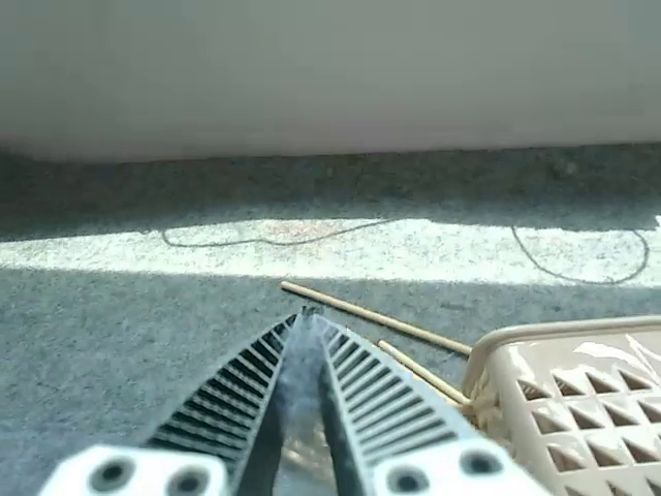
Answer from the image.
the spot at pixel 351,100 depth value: 46 centimetres
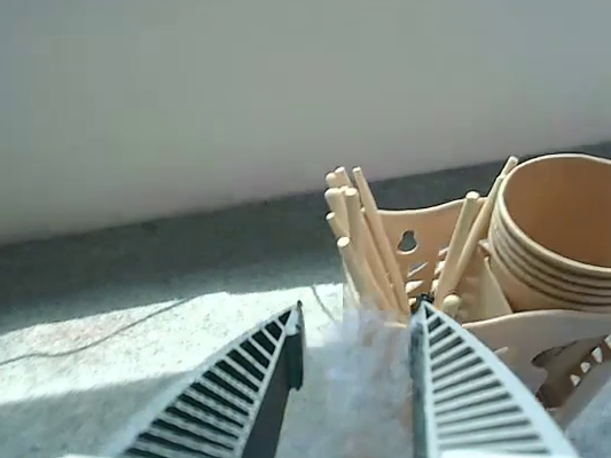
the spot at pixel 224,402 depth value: 10 centimetres
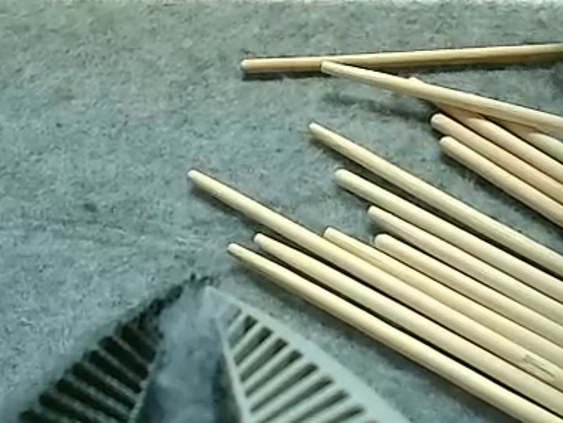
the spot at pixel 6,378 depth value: 21 centimetres
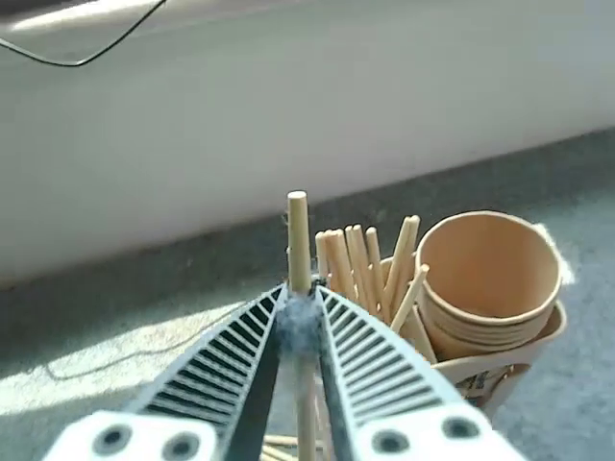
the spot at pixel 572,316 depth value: 41 centimetres
